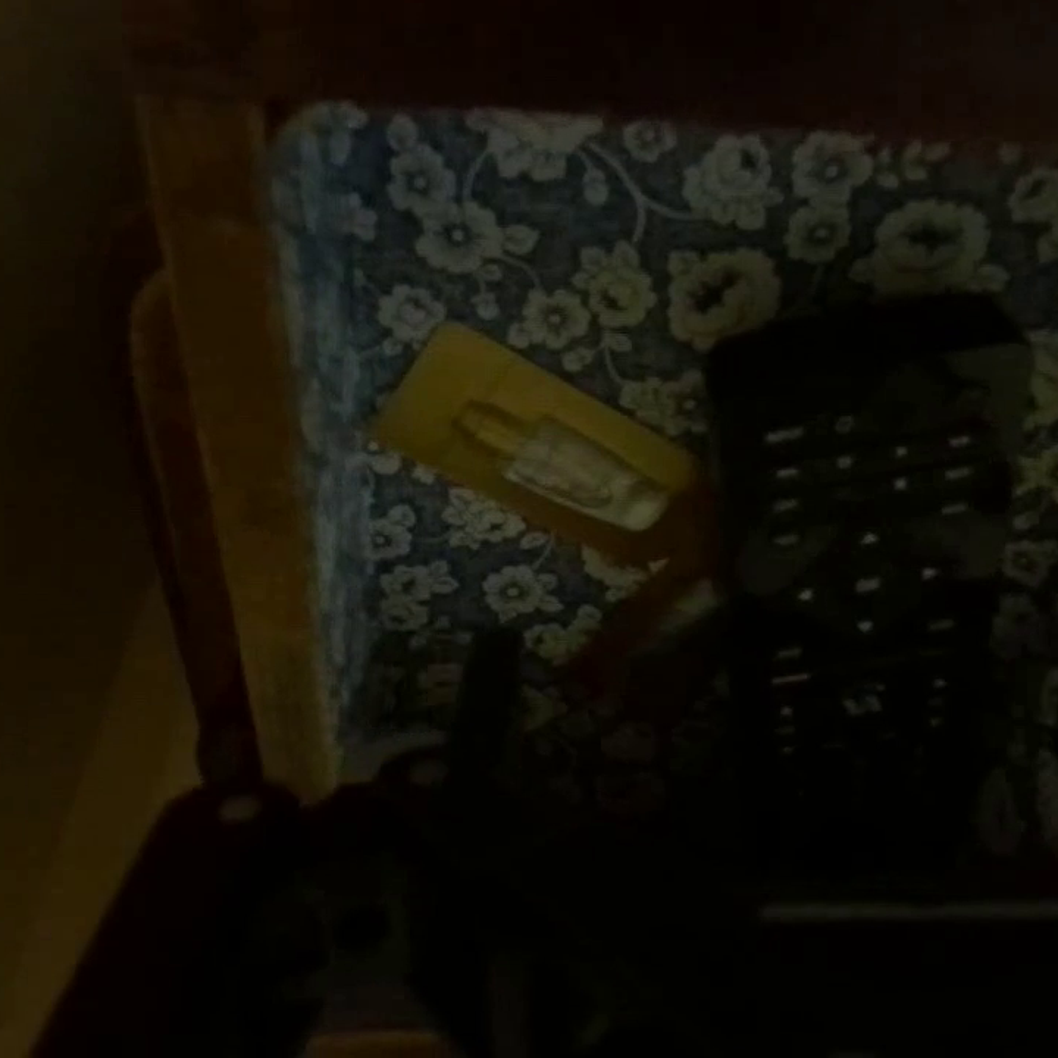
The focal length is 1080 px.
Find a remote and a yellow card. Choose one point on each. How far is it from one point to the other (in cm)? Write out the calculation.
Remote: at (866, 565), depth ≈ 20.4 cm
Yellow card: at (454, 391), depth ≈ 20.0 cm
Gap in the image plane ≈ 8.4 cm
Depth gap = 20.4 − 20.0 = 0.4 cm
Straight-line distance = √(gap in the image plane² + depth gap²) = √(8.4² + 0.4²) = 8.4 cm
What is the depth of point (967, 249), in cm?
18.8
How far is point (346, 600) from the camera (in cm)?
19.3
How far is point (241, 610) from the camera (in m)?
0.164
